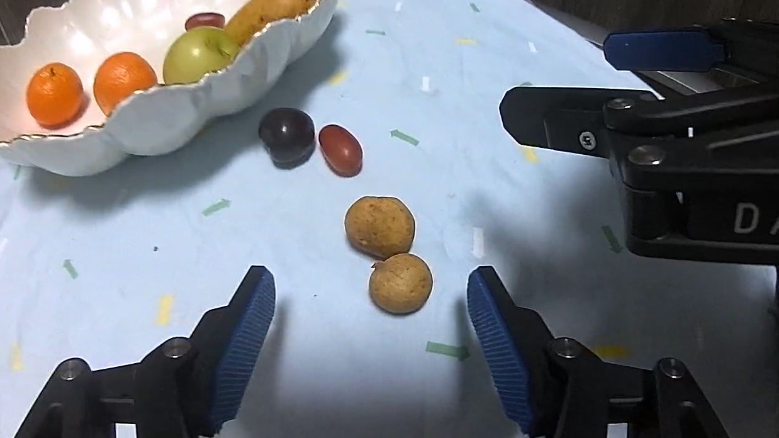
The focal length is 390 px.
If someone looked at this image through the back of the sheet, on which side of the glossy red oval fruit at (341, 149) would they see the green apple, left or right? right
Which of the glossy red oval fruit at (341, 149) or the green apple would a wiper moving downward from the image's top border reach sooner? the green apple
If the image were flipped vertically, which would be further left, the glossy red oval fruit at (341, 149) or the green apple? the green apple
